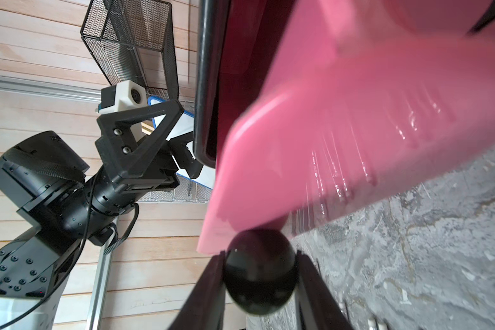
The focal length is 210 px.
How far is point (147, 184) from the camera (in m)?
0.237
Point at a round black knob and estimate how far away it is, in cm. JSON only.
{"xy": [260, 272], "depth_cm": 7.7}
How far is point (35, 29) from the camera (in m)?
0.517
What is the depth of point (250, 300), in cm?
7.6
